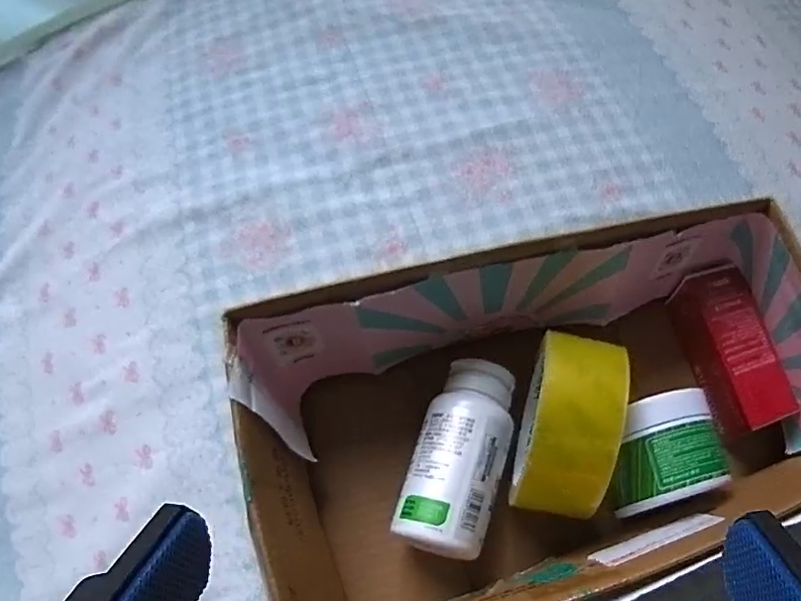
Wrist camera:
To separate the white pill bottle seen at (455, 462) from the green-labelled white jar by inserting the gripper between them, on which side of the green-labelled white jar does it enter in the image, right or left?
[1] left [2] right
1
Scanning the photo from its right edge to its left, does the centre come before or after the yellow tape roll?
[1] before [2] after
2
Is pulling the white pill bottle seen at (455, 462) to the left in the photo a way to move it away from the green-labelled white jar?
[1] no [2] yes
2
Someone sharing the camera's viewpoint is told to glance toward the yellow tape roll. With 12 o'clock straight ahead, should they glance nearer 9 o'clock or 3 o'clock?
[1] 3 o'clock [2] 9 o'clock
1
